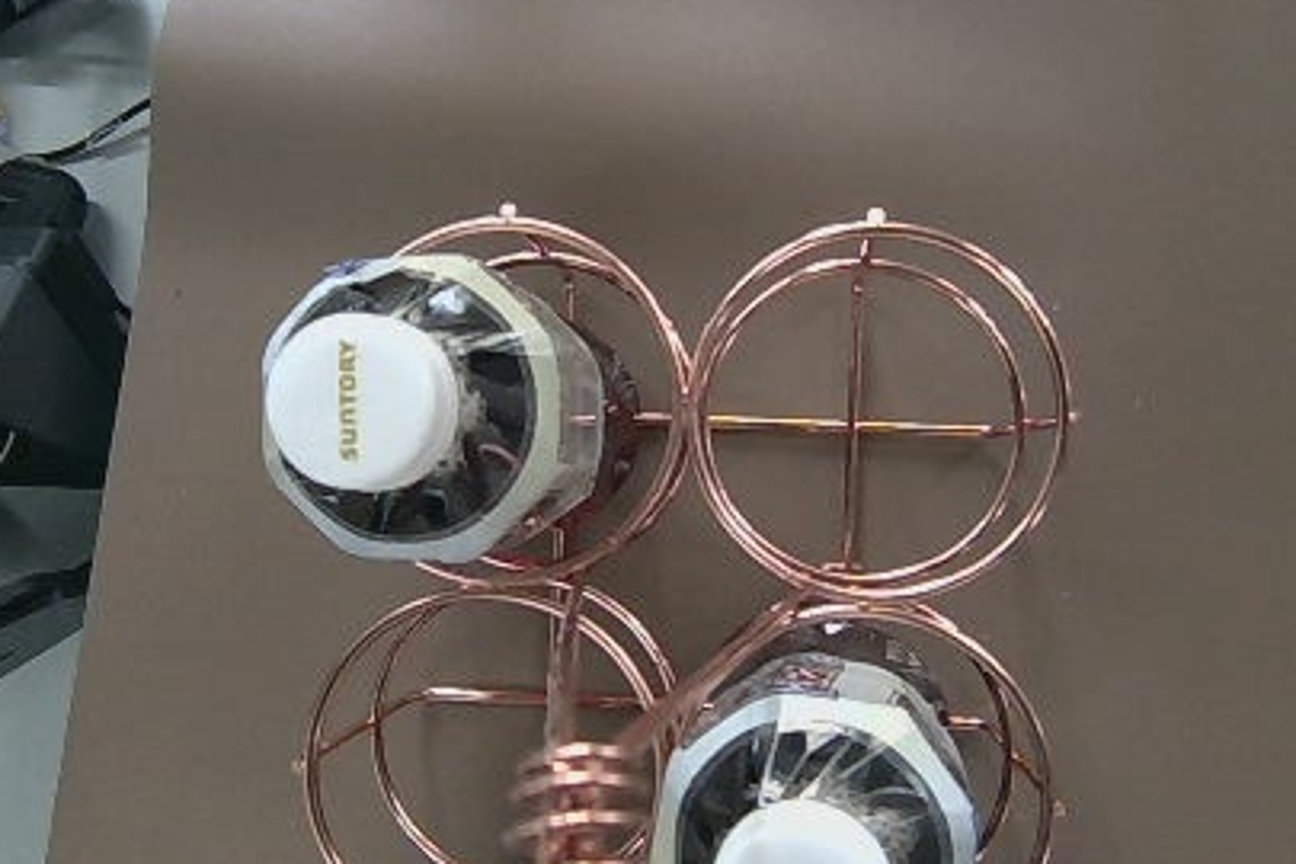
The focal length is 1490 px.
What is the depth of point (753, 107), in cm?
45.9
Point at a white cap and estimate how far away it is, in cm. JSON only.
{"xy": [363, 388], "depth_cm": 25.5}
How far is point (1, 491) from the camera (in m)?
0.575
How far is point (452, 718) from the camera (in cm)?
46.3
